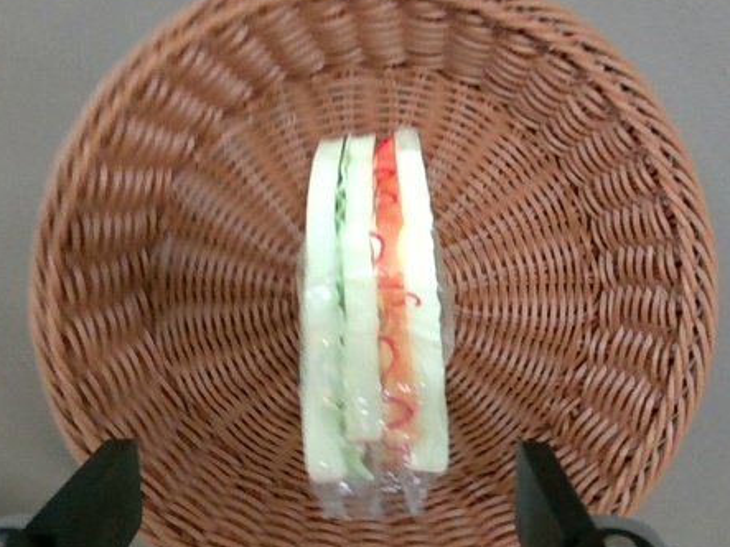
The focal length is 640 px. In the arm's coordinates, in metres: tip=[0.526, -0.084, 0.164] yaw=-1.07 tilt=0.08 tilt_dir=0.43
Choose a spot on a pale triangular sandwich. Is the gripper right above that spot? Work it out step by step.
Pale triangular sandwich: pixel (376, 328)
Where the gripper would land: (341, 394)
Gap right in the image ≈ 0.011 m
Gap up in the image ≈ 0.019 m
Image right, in the arm's axes = (cos(yaw), sin(yaw)) = (cos(-1.07), sin(-1.07)) = (0.480, -0.877)
Image up, in the arm's axes = (-sin(yaw), cos(yaw)) = (0.877, 0.480)
Move = gap right × image right + gap up × image up = 0.011 × (0.480, -0.877) + 0.019 × (0.877, 0.480) = (0.022, -0.001) m
Goal = tip + move = (0.526, -0.084) + (0.022, -0.001) = (0.548, -0.085) m
Distance to move = √(0.022² + (-0.001)²) = 0.022 m
Lined up (within 0.02 m)? 0.022 ≥ 0.02, so no
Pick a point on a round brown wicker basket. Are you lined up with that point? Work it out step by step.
Round brown wicker basket: pixel (144, 172)
Where the gripper would land: (341, 394)
Gap right in the image ≈ -0.093 m
Gap up in the image ≈ 0.076 m
Image right, in the arm's axes = (cos(yaw), sin(yaw)) = (cos(-1.07), sin(-1.07)) = (0.480, -0.877)
Image up, in the arm's axes = (-sin(yaw), cos(yaw)) = (0.877, 0.480)
Move = gap right × image right + gap up × image up = -0.093 × (0.480, -0.877) + 0.076 × (0.877, 0.480) = (0.022, 0.118) m
Goal = tip + move = (0.526, -0.084) + (0.022, 0.118) = (0.548, 0.034) m
Distance to move = √(0.022² + 0.118²) = 0.120 m
Lined up (within 0.02 m)? 0.120 ≥ 0.02, so no
